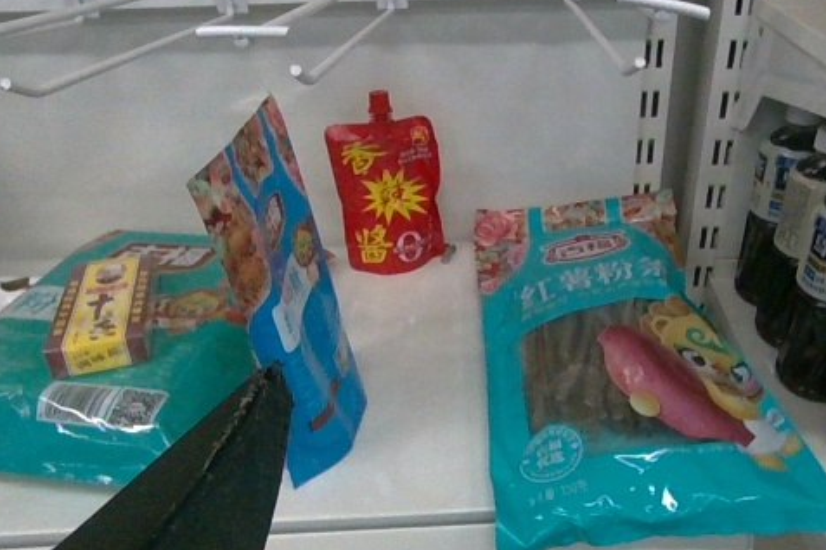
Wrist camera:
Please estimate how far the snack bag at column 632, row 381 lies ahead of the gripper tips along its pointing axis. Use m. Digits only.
0.280
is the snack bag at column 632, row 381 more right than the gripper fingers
Yes
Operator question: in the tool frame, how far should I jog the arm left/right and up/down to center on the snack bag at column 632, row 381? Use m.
right 0.077 / down 0.252
